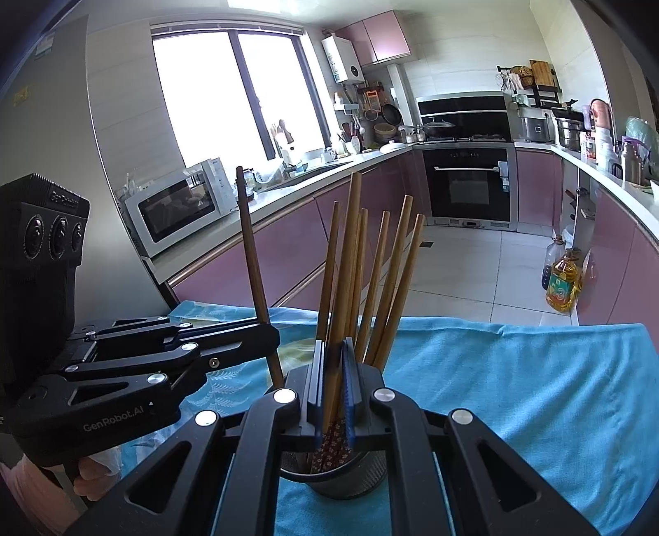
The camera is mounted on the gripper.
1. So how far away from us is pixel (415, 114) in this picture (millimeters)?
approx. 2039 mm
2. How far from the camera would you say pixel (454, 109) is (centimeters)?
approx. 171.5 cm
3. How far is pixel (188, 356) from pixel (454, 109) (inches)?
approx. 103.0 in
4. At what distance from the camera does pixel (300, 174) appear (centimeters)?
approx. 153.0 cm
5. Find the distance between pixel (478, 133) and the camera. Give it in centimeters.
approx. 169.1 cm
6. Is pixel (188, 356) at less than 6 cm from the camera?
no
